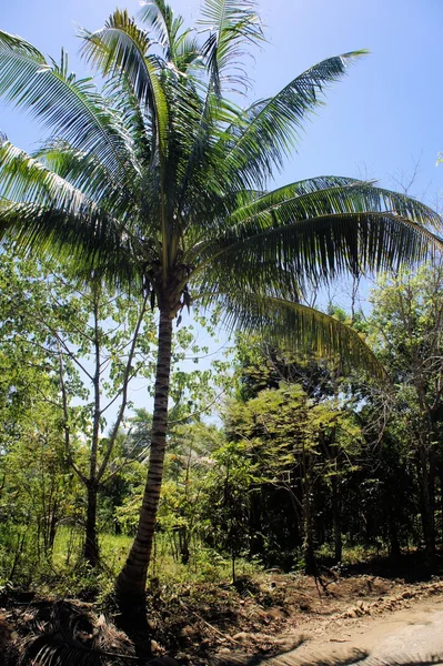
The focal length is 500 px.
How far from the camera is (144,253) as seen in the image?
7.31 m

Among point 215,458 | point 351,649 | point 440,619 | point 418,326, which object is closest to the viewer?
point 351,649

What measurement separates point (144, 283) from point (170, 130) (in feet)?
7.08

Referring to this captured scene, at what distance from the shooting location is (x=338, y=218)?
683 centimetres

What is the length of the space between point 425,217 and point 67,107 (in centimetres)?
504

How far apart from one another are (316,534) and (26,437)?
972 cm

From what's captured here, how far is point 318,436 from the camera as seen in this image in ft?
39.9

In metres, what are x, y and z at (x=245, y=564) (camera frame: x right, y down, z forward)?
(0.52, 4.90, 10.70)

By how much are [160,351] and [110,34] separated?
13.4ft

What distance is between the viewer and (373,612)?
27.4ft

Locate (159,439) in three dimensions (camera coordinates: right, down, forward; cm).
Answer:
(-86, 146, 697)

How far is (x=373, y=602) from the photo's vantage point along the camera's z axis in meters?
9.05

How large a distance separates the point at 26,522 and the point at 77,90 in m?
6.82

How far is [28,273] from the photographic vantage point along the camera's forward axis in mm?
9594

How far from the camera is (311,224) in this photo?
6.90 metres

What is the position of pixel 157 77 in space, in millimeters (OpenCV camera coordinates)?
(-846, -3364, 6637)

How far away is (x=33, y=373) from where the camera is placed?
939cm

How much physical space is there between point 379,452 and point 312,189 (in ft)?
28.8

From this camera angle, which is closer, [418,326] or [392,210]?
[392,210]

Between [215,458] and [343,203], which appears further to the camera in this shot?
[215,458]

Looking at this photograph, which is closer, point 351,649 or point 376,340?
point 351,649

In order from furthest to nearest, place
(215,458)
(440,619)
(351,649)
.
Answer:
(215,458)
(440,619)
(351,649)

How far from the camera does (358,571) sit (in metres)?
12.4
